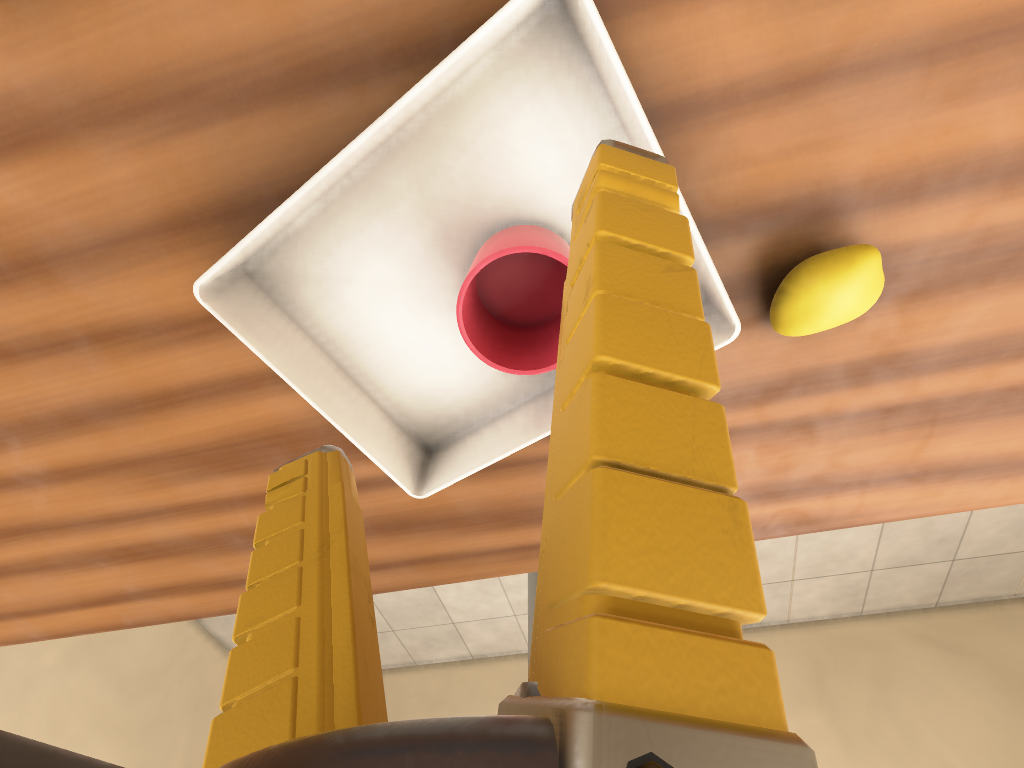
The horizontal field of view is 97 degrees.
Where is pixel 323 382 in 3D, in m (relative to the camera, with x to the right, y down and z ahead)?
(-0.103, -0.001, 0.249)

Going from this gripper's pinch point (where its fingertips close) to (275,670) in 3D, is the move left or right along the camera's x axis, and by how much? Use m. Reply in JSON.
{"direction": "left", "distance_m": 0.047}

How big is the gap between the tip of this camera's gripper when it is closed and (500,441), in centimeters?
12.3

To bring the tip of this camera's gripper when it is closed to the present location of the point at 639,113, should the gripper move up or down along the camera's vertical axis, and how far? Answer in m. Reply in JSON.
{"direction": "up", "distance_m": 0.109}

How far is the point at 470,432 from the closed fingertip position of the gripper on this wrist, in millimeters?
155

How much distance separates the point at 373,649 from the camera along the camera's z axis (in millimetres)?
93

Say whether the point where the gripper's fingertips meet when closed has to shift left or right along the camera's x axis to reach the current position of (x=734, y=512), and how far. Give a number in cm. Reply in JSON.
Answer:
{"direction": "right", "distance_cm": 1.8}

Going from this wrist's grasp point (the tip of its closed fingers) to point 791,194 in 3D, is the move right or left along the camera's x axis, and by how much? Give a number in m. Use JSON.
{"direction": "right", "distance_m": 0.130}

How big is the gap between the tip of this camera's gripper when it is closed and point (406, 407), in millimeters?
162

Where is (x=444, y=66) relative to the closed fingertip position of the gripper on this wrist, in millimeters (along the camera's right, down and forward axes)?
(-28, -122, 17)

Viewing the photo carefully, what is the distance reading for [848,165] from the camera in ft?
0.69

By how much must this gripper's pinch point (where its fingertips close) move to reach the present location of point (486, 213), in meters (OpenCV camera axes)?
(-0.017, -0.095, 0.083)

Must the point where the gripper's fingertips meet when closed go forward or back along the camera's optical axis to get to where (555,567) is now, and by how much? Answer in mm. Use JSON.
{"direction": "back", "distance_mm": 91}

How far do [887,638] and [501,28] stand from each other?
229.5 centimetres

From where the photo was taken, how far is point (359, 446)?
25.0 cm

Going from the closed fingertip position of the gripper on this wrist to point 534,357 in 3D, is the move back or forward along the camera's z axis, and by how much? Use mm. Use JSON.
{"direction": "forward", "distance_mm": 79}

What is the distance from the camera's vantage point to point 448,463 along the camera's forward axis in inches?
10.97

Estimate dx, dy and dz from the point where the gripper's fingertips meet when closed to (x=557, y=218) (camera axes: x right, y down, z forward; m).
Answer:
(0.018, -0.093, 0.083)

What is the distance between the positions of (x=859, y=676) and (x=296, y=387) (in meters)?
2.15

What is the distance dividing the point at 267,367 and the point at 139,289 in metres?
0.08
